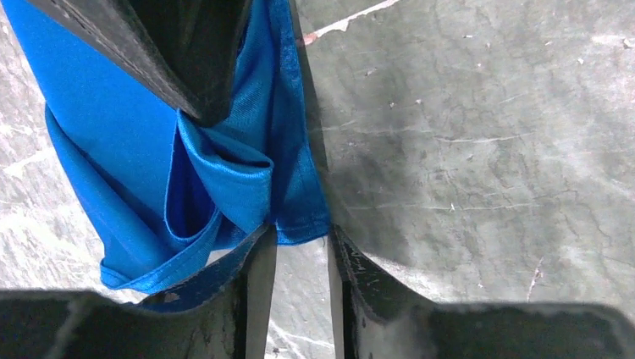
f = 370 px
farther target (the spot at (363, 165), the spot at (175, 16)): spot at (363, 165)
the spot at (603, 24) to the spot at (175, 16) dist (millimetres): 112
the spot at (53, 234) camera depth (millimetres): 247
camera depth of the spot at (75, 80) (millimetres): 168
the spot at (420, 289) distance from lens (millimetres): 144
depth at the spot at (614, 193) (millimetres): 108
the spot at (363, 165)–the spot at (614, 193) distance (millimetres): 78
